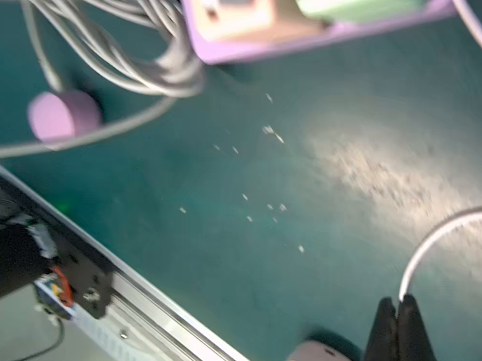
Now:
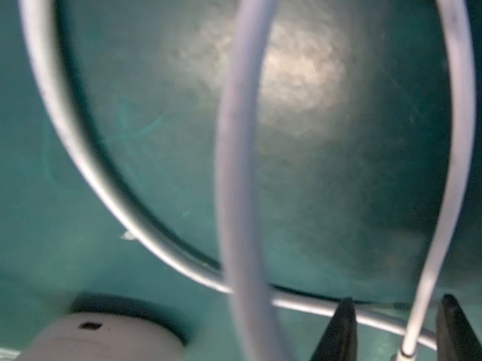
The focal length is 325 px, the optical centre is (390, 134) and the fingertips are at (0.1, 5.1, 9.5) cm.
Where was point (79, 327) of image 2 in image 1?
[324, 351]
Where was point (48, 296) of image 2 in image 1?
[298, 323]
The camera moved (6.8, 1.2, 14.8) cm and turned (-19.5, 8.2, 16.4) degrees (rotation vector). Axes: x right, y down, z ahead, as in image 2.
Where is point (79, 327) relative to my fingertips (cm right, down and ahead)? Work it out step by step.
Match in image 1: (324, 351)
Lens distortion: small
Corrected for the turn = (324, 351) rotated by (19.5, -8.2, -16.4) degrees = (330, 235)
Disparity in x = 330 - 79 = 251 px
Pixels from centre = 330 - 390 = -60 px
Depth = (focal length * move right - pixels from centre * move ahead) / disparity = (325 * 6.8 - (-60) * 14.8) / 251 = (2210 - (-888)) / 251 = 3098 / 251 = 12.3 cm
Right of the camera ~ -11.8 cm
Down from the camera ~ 6.8 cm
From the fingertips = (right, down, depth) - fingertips = (-11.8, 6.8, 12.3) - (0.1, 5.1, 9.5) = (-11.9, 1.7, 2.8) cm
Between the fingers? no
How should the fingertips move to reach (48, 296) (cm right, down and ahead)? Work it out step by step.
Match in image 1: (298, 323)
Lens distortion: small
Corrected for the turn = (298, 323) rotated by (19.5, -8.2, -16.4) degrees = (300, 222)
Disparity in x = 300 - 48 = 252 px
Pixels from centre = 300 - 390 = -90 px
Depth = (focal length * move right - pixels from centre * move ahead) / disparity = (325 * 6.8 - (-90) * 14.8) / 252 = (2210 - (-1332)) / 252 = 3542 / 252 = 14.1 cm
Right of the camera ~ -14.9 cm
Down from the camera ~ 6.5 cm
From the fingertips = (right, down, depth) - fingertips = (-14.9, 6.5, 14.1) - (0.1, 5.1, 9.5) = (-15.0, 1.4, 4.6) cm
Between the fingers? no
